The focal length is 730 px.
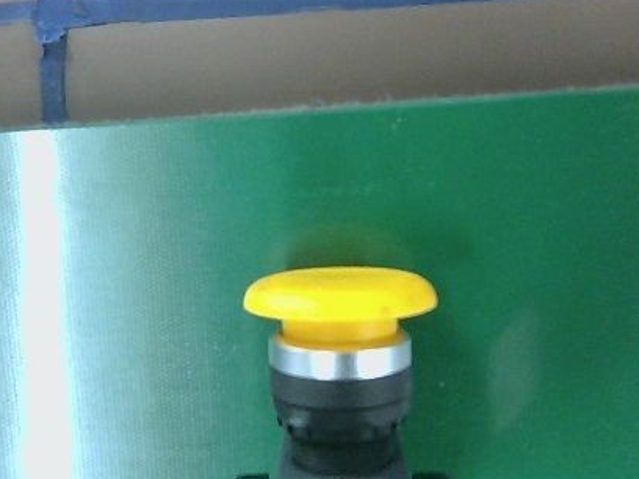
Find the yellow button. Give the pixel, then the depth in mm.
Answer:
(339, 298), 142 mm

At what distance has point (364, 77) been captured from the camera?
237 millimetres

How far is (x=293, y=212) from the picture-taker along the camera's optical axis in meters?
0.171

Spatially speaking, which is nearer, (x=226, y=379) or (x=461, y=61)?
(x=226, y=379)

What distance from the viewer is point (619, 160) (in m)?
0.168

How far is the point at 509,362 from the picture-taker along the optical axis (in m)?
0.171

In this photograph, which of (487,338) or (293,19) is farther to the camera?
(293,19)

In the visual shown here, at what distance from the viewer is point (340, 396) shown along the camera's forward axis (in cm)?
14.0

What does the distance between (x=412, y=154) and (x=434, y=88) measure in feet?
0.248

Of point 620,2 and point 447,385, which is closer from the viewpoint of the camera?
point 447,385

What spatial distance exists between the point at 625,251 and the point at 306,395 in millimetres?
82

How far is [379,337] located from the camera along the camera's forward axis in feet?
0.480

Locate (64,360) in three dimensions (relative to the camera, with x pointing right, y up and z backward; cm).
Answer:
(-6.2, -3.0, -17.5)

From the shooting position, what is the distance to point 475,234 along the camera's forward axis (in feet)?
0.558

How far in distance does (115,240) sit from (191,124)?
0.033 metres

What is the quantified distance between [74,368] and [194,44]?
0.380 ft

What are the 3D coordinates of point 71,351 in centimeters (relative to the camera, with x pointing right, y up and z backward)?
(-6.1, -2.7, -17.5)

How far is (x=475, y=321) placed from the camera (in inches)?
6.75
